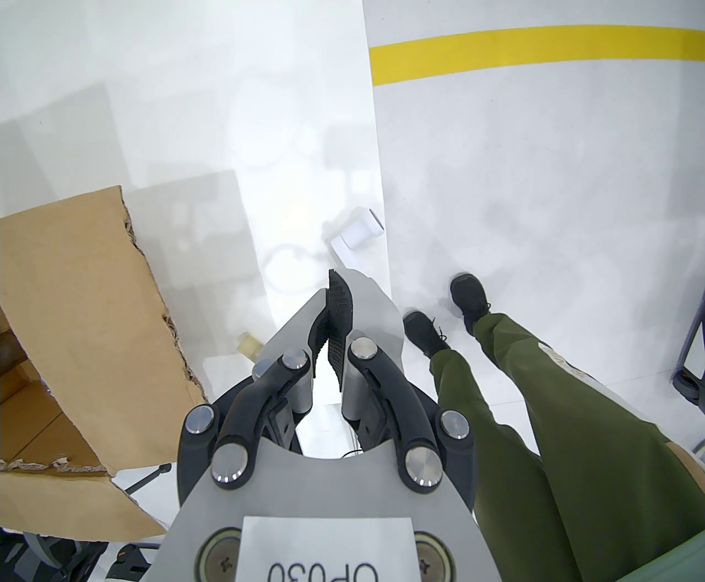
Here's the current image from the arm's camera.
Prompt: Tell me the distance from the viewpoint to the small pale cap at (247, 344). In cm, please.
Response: I'd say 34.1 cm.

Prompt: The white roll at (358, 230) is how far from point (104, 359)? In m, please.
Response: Best guess: 0.234 m.

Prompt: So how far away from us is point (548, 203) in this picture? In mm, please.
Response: The depth is 886 mm.

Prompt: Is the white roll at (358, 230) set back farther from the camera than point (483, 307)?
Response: no

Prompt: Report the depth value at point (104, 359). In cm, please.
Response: Estimated at 17.5 cm.

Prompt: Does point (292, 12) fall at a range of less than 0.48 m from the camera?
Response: yes

